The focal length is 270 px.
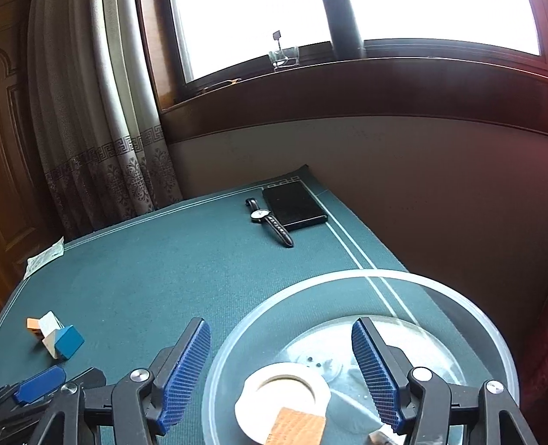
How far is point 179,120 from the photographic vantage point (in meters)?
0.713

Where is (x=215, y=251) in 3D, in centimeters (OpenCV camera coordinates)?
(-8.6, 4.2, 38.1)

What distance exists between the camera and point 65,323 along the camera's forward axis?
291mm

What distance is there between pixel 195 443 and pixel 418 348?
199mm

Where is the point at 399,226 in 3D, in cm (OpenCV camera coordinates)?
(27.0, 0.3, 53.2)

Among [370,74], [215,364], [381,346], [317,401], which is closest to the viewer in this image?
[381,346]

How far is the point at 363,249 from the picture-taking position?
1.046 feet

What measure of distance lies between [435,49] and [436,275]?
0.506 meters

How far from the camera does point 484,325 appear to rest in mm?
150

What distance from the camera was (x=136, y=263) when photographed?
0.397 meters

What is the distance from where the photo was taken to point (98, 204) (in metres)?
0.837

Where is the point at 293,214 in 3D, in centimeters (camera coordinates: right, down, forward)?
(3.1, -1.2, 41.1)

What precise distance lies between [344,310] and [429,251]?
39.2 cm

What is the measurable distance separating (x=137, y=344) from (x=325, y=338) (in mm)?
202

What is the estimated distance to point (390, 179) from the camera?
50.1 cm

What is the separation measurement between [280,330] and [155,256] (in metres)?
0.274

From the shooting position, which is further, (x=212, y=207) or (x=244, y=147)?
(x=244, y=147)

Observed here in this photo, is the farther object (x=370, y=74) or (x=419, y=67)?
(x=370, y=74)

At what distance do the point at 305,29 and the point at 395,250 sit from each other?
573mm

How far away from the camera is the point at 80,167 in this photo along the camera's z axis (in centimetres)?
75.7

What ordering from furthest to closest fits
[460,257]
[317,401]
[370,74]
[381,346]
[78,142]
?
[78,142]
[460,257]
[370,74]
[317,401]
[381,346]

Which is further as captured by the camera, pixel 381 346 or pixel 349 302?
pixel 349 302

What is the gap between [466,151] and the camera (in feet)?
1.280
